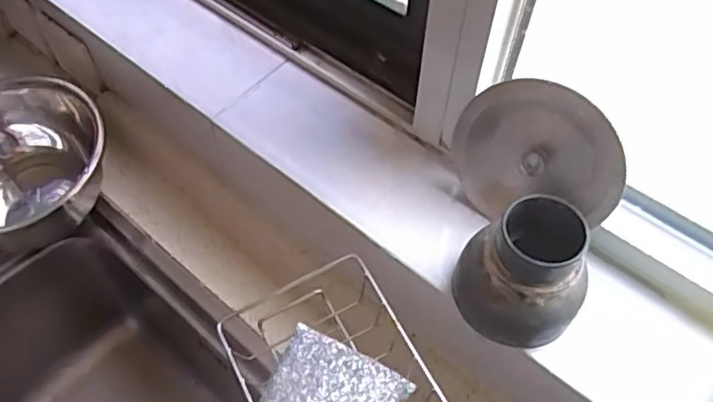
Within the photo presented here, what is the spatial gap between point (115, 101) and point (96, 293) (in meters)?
0.244

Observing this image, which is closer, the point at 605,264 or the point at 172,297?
the point at 605,264

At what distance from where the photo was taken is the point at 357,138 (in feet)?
1.725

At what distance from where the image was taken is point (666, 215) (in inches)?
17.33

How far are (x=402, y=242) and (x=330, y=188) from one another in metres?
0.077

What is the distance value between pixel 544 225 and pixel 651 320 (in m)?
0.102

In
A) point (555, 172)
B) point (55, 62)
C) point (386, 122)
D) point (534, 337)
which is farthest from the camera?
point (55, 62)

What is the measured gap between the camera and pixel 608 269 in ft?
1.434

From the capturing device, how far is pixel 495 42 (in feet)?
1.314

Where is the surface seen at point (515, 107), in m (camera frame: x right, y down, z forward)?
(0.105, -0.062, 0.426)

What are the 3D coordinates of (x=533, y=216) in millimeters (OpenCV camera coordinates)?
(111, 10, 402)

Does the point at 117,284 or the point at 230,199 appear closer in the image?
the point at 230,199

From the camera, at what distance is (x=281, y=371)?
376 mm

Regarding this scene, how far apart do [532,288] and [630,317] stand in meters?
0.096

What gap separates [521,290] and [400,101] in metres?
0.218

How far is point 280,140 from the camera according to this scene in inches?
20.86

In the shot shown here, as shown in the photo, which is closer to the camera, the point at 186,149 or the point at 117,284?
the point at 186,149

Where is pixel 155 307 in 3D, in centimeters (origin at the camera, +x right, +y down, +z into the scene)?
(-25.5, 13.6, 76.5)

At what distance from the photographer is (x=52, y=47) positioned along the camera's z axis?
70.8 centimetres

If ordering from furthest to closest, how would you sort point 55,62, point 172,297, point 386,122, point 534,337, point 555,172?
point 55,62
point 172,297
point 386,122
point 555,172
point 534,337

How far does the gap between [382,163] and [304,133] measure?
2.99 inches

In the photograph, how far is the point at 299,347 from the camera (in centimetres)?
40.5

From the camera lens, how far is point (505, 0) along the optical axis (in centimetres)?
37.7
